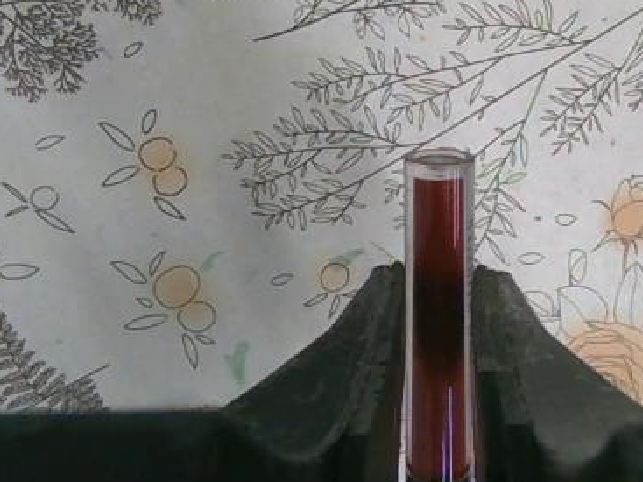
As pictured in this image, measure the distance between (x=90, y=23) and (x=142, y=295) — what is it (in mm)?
74

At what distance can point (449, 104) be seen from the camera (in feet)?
0.691

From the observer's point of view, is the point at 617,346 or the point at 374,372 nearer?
the point at 374,372

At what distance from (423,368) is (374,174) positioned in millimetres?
91

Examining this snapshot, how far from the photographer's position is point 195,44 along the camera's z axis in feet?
0.688

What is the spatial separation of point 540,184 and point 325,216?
0.207ft

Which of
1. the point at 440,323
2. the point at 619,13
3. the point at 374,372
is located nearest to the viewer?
the point at 374,372

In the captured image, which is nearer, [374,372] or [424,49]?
[374,372]

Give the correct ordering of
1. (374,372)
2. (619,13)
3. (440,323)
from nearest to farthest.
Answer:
(374,372)
(440,323)
(619,13)

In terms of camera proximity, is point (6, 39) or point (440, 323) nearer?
point (440, 323)

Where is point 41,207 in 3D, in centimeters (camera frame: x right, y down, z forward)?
(-7.3, -0.9, 21.7)

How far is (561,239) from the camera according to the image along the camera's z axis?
0.216 meters

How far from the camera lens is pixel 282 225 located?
21.6 centimetres

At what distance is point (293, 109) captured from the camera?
21.2cm

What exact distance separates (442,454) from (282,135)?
108mm

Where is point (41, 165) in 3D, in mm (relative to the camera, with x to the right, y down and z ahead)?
(-73, -21, 215)

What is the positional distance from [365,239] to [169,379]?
6.7 cm

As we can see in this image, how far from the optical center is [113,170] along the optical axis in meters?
0.215

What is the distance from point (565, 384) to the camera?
8.3 centimetres

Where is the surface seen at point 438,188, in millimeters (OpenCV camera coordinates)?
(21, -9, 131)

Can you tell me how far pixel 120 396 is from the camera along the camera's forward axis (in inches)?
8.82

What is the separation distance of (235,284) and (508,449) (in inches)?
6.38

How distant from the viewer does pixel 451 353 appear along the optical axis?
0.131 meters
